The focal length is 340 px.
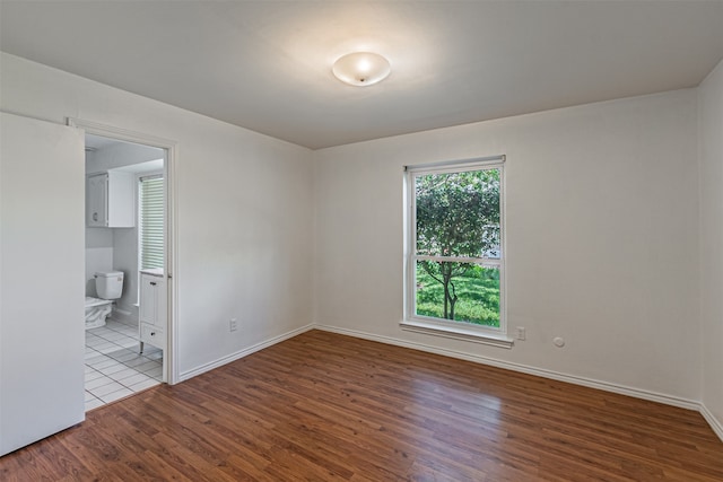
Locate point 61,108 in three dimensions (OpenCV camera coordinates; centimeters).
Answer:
(-207, -91, 236)

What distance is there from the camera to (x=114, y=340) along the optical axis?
168 inches

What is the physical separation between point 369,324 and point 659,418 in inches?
108

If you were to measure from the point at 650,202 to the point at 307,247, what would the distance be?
3613mm

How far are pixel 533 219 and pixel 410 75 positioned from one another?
5.94ft

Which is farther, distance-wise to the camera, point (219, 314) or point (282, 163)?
point (282, 163)

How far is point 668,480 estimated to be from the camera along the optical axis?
189 centimetres

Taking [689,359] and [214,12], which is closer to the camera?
[214,12]

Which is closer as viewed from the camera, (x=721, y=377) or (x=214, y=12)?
(x=214, y=12)

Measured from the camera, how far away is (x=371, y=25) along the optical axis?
6.00 ft

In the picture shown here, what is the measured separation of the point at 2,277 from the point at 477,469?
3039 millimetres

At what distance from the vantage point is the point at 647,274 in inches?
109

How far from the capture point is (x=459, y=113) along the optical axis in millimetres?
3201

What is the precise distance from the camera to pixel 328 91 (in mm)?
2695

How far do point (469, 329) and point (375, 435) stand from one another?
1826 mm

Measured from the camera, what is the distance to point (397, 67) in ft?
7.52

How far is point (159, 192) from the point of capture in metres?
4.68

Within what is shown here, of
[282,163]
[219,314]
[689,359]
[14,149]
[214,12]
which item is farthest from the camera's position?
[282,163]

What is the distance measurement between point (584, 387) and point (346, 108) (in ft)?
10.6

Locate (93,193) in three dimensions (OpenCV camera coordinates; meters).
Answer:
(-3.79, -0.67, 4.83)

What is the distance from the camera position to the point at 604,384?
2.94 metres

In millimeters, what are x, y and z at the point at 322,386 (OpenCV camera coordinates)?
(-343, 1284, 3012)

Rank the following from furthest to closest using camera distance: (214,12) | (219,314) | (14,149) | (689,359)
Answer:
(219,314) > (689,359) > (14,149) > (214,12)
